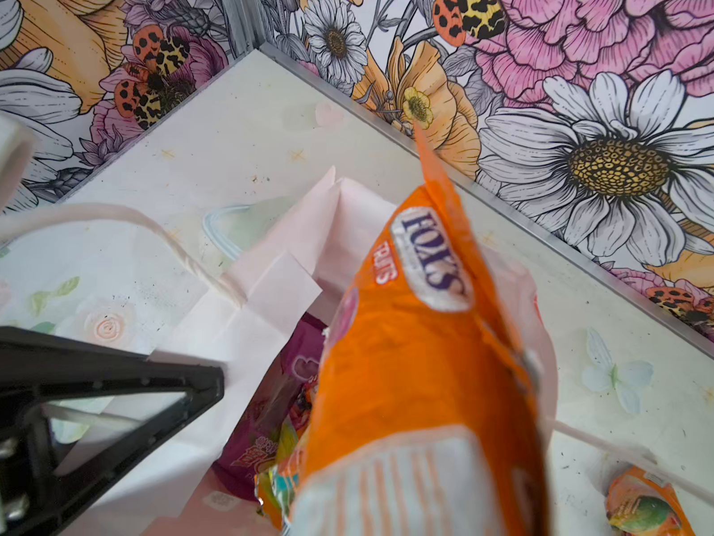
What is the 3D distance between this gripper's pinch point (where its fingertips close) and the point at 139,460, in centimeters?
9.8

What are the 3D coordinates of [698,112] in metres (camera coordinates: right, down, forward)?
(0.338, -0.143, 0.283)

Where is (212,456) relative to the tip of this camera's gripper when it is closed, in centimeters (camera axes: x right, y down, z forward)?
(-7.9, 3.7, 6.5)

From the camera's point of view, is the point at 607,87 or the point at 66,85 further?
the point at 66,85

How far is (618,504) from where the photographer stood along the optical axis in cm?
30.3

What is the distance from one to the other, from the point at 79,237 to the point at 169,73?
0.968 feet

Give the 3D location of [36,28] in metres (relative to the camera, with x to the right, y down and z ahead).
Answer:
(-0.374, -0.264, 0.393)

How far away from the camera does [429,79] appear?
1.463ft

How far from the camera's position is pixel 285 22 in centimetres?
55.3

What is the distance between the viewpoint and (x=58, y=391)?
103 mm

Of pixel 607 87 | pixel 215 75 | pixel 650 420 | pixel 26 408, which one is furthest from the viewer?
pixel 215 75

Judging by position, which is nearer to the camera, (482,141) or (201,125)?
(482,141)

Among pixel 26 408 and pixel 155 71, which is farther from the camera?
pixel 155 71

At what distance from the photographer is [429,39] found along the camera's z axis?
0.41 m

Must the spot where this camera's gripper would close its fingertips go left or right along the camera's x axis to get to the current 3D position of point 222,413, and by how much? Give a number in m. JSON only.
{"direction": "left", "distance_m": 0.074}

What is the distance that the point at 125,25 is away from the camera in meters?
0.46

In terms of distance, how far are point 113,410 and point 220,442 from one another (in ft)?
0.17

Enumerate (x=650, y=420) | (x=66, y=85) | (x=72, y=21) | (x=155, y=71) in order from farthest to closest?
(x=155, y=71)
(x=66, y=85)
(x=72, y=21)
(x=650, y=420)

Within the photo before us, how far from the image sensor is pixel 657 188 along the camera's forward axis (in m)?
0.35

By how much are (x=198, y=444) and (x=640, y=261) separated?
22.88 inches

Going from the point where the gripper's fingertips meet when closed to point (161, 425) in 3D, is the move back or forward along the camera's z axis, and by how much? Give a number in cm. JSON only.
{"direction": "forward", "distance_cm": 4.0}

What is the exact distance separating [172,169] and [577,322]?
0.65m

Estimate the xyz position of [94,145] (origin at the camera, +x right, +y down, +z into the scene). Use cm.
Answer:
(-40.7, -17.8, 50.5)

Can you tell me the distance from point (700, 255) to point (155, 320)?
711mm

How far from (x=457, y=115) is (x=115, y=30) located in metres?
0.49

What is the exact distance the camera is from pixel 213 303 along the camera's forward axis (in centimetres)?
14.2

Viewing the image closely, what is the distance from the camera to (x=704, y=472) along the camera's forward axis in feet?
1.17
